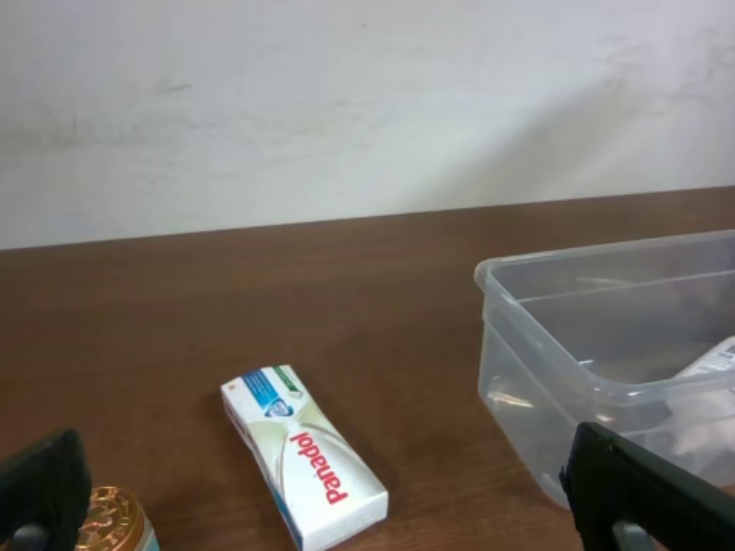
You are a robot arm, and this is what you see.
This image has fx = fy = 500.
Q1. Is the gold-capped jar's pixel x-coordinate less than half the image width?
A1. yes

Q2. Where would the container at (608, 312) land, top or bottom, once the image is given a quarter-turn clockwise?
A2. bottom

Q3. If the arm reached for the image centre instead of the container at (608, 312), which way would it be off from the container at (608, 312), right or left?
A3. left

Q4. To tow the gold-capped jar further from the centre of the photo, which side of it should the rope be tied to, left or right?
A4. left

